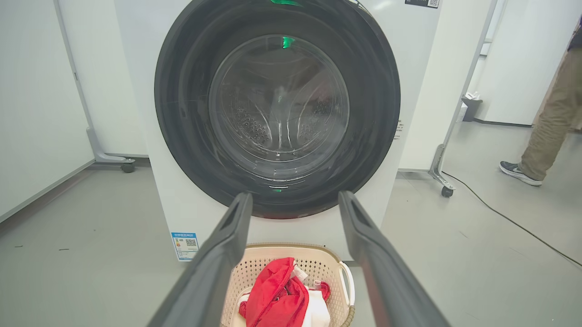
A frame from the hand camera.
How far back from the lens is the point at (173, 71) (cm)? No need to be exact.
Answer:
Close to 33 cm.
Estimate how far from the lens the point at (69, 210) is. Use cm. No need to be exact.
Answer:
I'd say 67 cm.
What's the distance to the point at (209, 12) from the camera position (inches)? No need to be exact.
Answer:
Estimated at 12 in.
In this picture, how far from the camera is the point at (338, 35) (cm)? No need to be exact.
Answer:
34 cm from the camera.
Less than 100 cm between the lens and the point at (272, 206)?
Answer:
yes
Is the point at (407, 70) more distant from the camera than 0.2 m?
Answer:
yes
